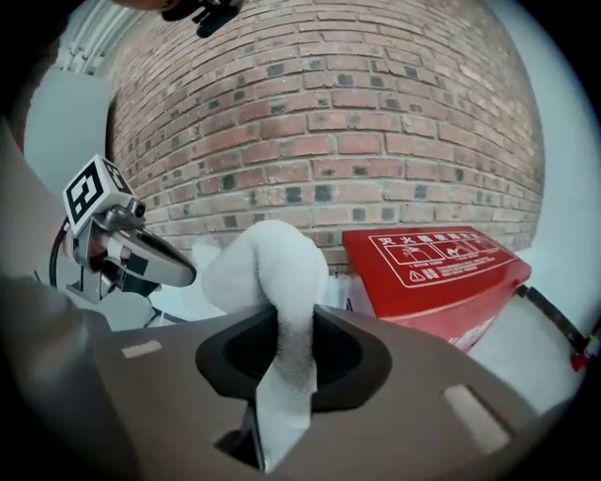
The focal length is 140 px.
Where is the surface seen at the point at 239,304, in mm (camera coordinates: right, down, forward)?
(-44, 51, 96)

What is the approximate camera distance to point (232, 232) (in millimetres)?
420

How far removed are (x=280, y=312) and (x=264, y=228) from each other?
0.060 metres

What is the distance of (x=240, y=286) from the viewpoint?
0.097 metres

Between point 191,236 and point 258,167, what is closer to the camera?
point 258,167

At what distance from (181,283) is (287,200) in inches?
11.70

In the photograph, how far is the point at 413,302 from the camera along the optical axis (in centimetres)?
10.5

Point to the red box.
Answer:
[438,277]

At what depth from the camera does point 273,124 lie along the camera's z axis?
0.299m

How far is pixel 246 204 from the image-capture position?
1.255 ft

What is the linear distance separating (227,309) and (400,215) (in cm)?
43.4

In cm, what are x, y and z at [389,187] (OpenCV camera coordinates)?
(23.6, -13.0, 32.3)

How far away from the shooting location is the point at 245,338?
2.43 inches

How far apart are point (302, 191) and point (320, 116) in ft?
0.640

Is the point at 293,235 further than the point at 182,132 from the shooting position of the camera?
No

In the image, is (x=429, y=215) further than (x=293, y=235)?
Yes

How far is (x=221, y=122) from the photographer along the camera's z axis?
11.97 inches

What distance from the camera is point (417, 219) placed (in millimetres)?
340
